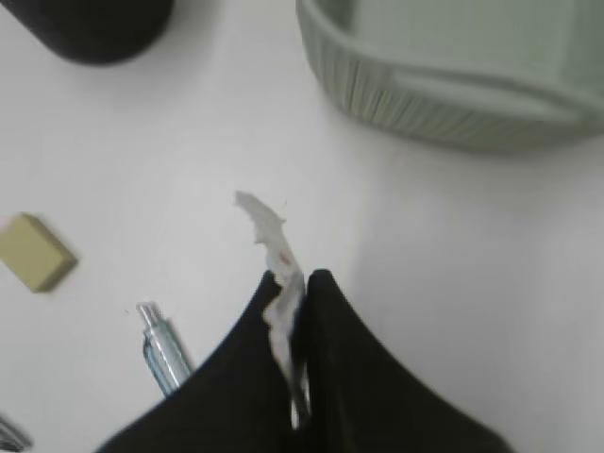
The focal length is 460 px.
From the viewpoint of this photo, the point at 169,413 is 6.4 cm away.
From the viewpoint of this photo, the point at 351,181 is 22.6 cm away.
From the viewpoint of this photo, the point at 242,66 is 22.9 cm away.
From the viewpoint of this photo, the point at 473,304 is 22.0 cm away.
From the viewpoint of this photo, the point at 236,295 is 22.0 cm away.
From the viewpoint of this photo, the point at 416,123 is 19.4 cm away.
